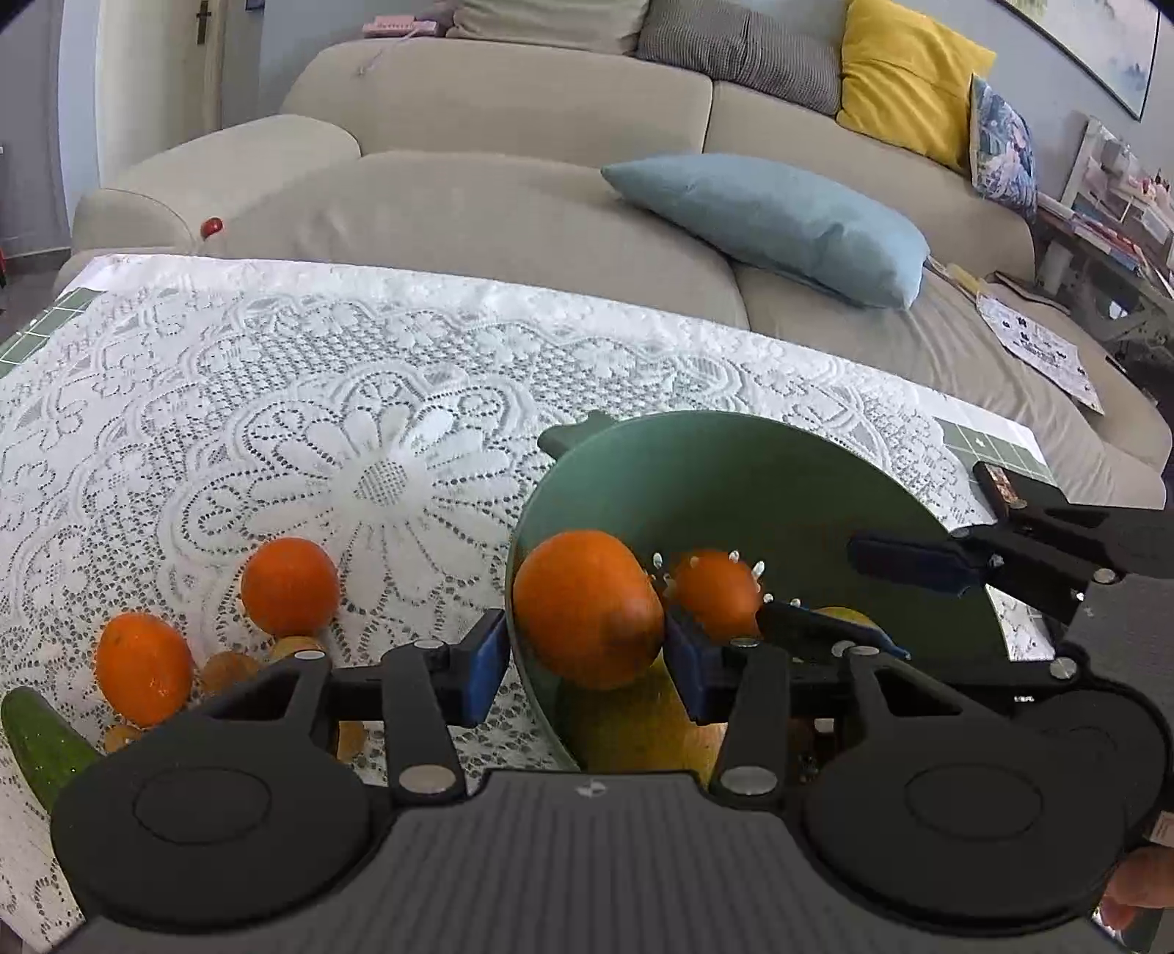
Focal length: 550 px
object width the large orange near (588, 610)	3.6cm
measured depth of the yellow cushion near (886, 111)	90.1cm
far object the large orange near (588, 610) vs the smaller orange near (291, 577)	the smaller orange
